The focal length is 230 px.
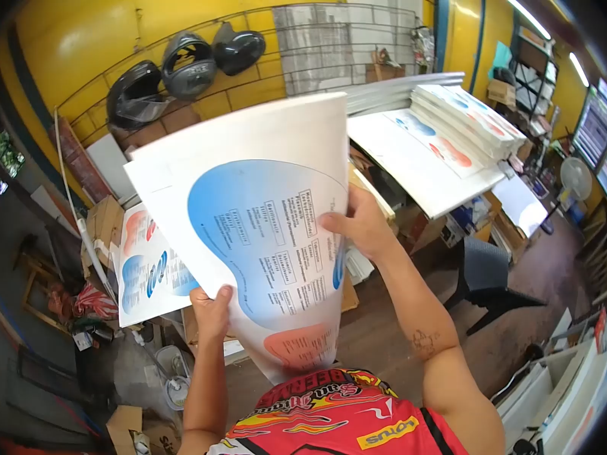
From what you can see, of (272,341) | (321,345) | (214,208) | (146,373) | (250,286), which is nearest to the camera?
(214,208)

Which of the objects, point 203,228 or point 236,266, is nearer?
point 203,228

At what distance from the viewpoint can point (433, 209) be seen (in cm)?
89.2

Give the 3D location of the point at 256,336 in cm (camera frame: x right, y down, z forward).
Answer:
(-8.8, 20.9, 40.5)

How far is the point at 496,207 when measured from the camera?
54.23 inches

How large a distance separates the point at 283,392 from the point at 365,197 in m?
0.35

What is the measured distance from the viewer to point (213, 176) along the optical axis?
21.6cm

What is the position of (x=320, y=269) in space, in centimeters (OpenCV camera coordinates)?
(2.3, 5.9, 32.3)

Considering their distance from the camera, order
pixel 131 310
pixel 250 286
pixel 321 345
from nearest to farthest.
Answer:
pixel 250 286 < pixel 321 345 < pixel 131 310

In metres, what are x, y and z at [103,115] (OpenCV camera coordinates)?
(-1.074, -0.641, 0.794)

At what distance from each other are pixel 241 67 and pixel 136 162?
951 mm

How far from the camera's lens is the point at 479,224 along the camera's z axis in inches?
54.97

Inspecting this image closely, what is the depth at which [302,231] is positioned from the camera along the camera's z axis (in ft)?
0.89

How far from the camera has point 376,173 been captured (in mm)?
1312

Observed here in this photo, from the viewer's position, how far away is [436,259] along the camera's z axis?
1.25 metres

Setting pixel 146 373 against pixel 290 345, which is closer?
pixel 290 345

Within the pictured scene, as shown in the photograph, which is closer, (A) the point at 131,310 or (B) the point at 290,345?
(B) the point at 290,345

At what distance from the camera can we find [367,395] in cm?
24.8

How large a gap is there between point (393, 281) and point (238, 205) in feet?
0.78

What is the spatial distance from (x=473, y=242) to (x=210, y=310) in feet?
4.63

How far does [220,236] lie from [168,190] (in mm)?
83

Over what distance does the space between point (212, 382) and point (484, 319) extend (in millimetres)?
1544

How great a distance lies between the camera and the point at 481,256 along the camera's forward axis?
40.45 inches
